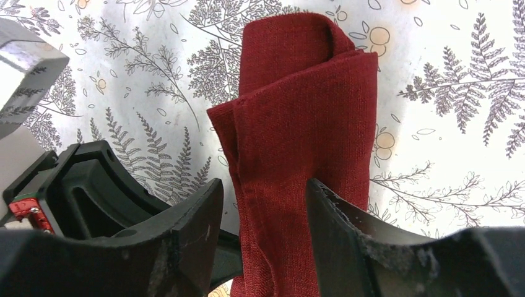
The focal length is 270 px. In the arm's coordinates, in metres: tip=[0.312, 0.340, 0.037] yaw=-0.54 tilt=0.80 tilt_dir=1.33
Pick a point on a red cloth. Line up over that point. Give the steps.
Red cloth: pixel (296, 127)
Spot straight below the gripper: (266, 182)
Offset right in the image ≈ 0.017 m
Offset up in the image ≈ 0.031 m
Image right, in the arm's axes = (cos(yaw), sin(yaw)) = (cos(-0.54), sin(-0.54)) = (0.858, -0.514)
Image up, in the arm's axes = (-sin(yaw), cos(yaw)) = (0.514, 0.858)
Move = offset right × image right + offset up × image up = 0.017 × (0.858, -0.514) + 0.031 × (0.514, 0.858) = (0.031, 0.018) m
New position = tip + move = (0.312, 0.340) + (0.031, 0.018) = (0.343, 0.358) m
Length of the move = √(0.031² + 0.018²) = 0.036 m
Lined up before the move (within 0.02 m)? 0.036 ≥ 0.02, so no
